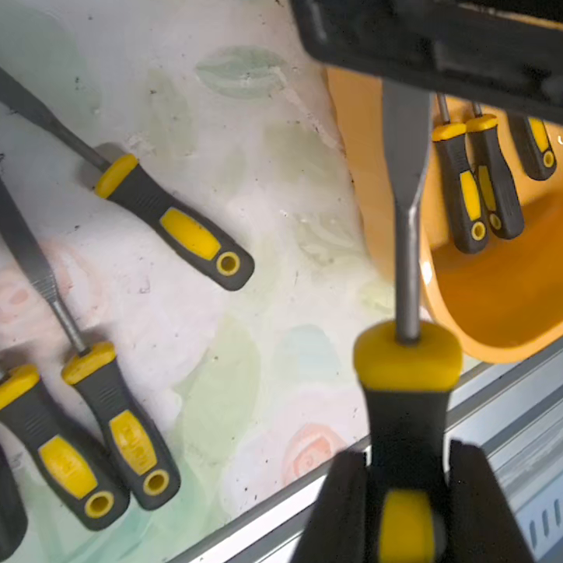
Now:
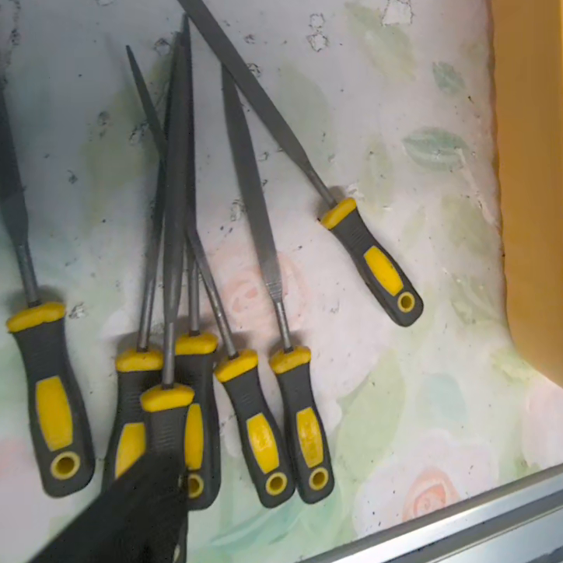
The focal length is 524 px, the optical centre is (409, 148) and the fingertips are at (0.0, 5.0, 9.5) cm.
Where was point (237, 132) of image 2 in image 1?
out of view
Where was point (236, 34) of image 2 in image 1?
out of view
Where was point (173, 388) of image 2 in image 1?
out of view
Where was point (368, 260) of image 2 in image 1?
[167, 225]
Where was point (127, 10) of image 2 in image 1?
out of view
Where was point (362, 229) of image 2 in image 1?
[153, 190]
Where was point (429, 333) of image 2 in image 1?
[277, 286]
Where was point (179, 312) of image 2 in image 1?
out of view
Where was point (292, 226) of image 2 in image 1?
[59, 204]
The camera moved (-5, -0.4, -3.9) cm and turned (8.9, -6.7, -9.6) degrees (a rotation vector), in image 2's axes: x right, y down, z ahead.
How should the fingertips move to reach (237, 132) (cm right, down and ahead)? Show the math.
In image 1: out of view, so can't triangulate
Estimated depth ~ 21.0 cm
Right of the camera = (x - centre x) * depth / focal length = (237 - 409) * 21.0 / 524 = -6.9 cm
Down from the camera = (y - centre y) * depth / focal length = (132 - 148) * 21.0 / 524 = -0.6 cm
From the fingertips = (right, down, depth) - fingertips = (-6.9, -0.6, 21.0) - (0.0, 5.0, 9.5) = (-6.9, -5.6, 11.5) cm
Between the fingers? no
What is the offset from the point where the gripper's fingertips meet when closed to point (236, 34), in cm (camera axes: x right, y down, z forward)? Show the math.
In image 1: out of view, so can't triangulate
Estimated depth ~ 21.2 cm
Right of the camera ~ -7.0 cm
Down from the camera ~ -4.3 cm
From the fingertips = (right, down, depth) - fingertips = (-7.0, -4.3, 21.2) - (0.0, 5.0, 9.5) = (-7.0, -9.3, 11.7) cm
Between the fingers? no
